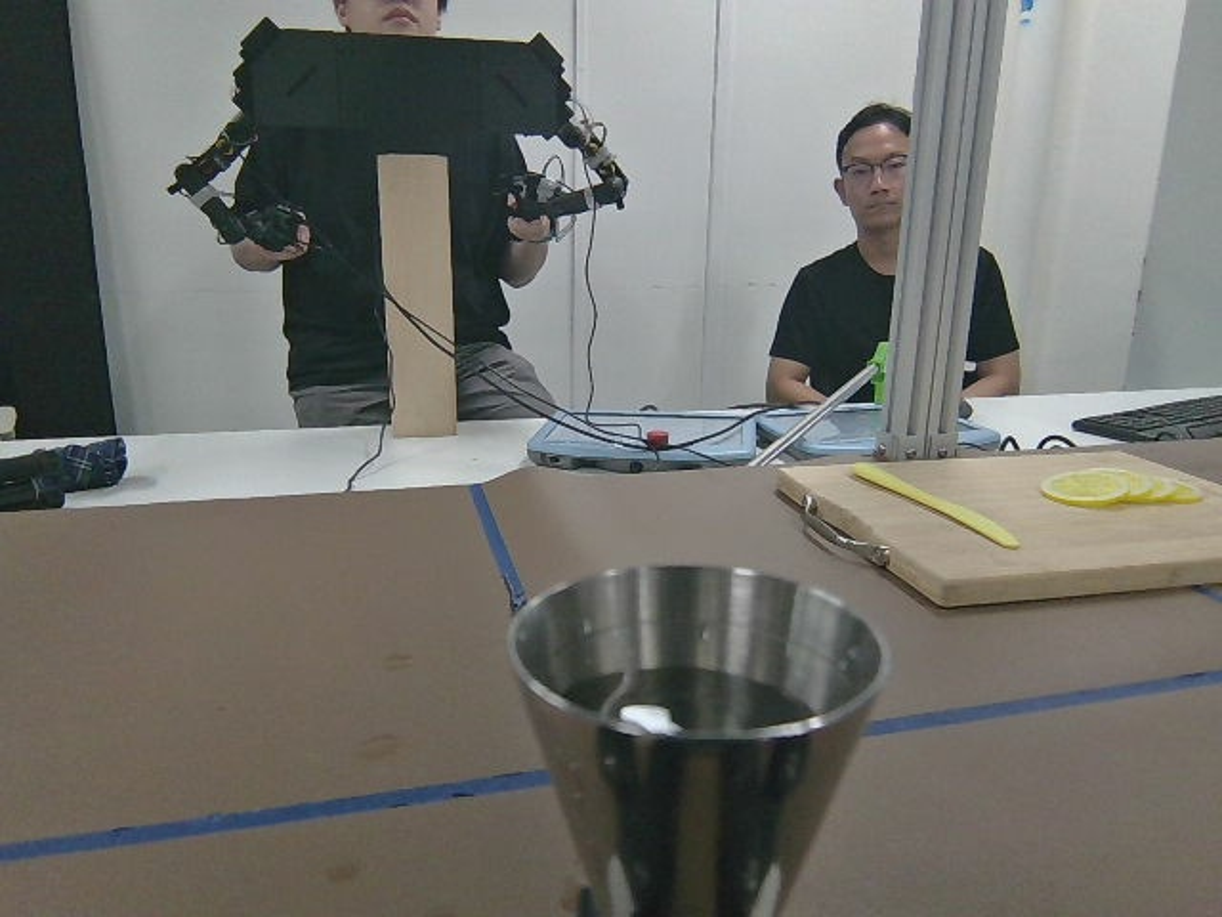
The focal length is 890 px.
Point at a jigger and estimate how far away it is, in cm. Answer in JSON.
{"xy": [697, 696], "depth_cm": 13.7}
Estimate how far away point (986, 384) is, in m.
1.894
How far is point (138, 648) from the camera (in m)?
0.448
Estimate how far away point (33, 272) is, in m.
2.099
